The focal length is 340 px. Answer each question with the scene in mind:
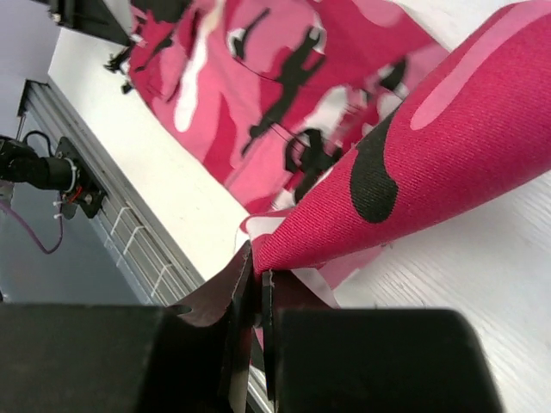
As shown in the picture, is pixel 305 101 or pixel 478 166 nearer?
pixel 478 166

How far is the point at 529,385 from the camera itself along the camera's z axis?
26.6 centimetres

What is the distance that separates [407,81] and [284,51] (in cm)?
14.5

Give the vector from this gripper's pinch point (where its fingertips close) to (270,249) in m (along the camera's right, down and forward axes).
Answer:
(0.005, -0.004, -0.041)

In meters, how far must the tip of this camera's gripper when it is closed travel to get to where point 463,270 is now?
0.224

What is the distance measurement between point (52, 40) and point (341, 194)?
0.936m

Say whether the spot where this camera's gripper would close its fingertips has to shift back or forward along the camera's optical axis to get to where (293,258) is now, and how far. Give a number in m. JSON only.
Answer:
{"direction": "back", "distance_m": 0.043}

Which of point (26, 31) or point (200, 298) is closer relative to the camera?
point (200, 298)

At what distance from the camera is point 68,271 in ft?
2.296

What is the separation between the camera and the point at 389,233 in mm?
102

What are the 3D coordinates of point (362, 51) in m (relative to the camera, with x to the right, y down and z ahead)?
(0.082, -0.152, 0.318)

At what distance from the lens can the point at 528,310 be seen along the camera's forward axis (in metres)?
0.266

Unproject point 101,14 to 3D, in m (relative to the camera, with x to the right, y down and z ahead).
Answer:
(-0.260, -0.294, 0.497)

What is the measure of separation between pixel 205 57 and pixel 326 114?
193mm

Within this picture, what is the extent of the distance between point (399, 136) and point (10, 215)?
42.02 inches

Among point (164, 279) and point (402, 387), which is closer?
point (402, 387)

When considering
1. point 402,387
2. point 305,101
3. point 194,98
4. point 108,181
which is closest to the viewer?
point 402,387

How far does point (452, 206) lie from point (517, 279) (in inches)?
9.23

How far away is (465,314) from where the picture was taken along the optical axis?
29.0 centimetres

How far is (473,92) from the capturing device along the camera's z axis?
83 millimetres

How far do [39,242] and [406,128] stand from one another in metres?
0.912

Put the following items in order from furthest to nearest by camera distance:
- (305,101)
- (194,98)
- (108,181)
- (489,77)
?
(108,181)
(194,98)
(305,101)
(489,77)

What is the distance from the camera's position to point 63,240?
712 millimetres

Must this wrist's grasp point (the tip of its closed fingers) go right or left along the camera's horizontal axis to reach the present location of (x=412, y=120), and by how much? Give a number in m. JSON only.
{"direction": "right", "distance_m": 0.044}

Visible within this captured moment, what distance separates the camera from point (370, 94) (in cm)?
31.4

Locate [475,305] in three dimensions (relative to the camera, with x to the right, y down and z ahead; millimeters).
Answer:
(171, 81, 286)

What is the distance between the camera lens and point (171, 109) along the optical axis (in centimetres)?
46.3
